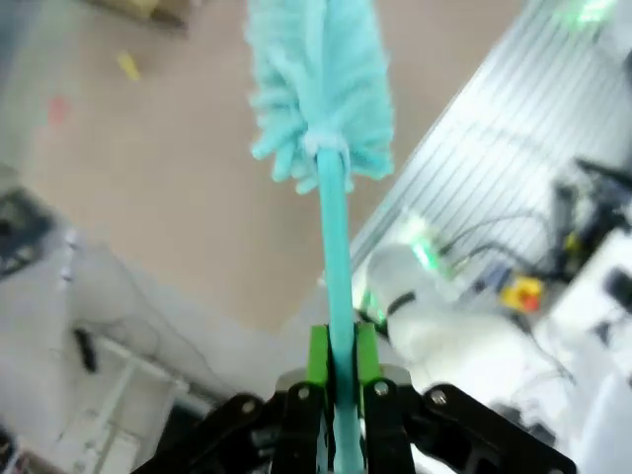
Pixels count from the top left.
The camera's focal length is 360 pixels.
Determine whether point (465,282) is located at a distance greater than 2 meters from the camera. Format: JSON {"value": false}
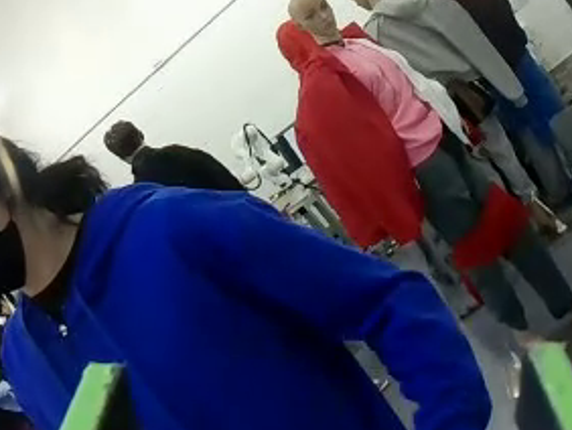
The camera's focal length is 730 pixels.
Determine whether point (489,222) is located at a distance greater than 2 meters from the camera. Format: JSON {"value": true}
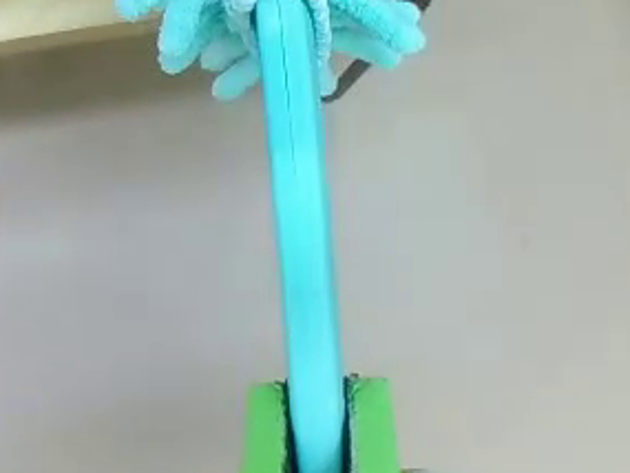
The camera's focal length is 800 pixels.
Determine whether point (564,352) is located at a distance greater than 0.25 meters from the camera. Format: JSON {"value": true}
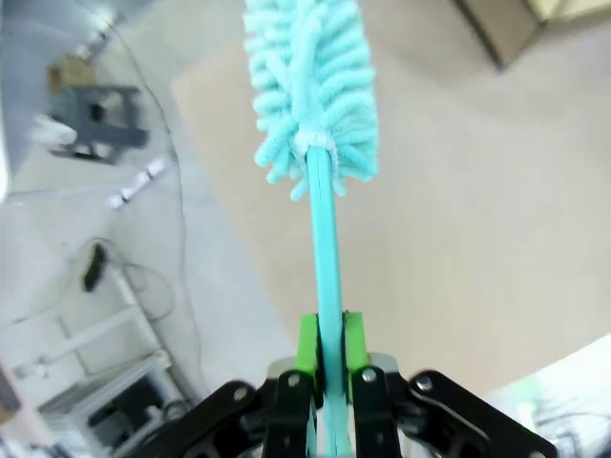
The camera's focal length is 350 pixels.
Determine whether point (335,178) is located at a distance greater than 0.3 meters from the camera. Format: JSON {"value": false}
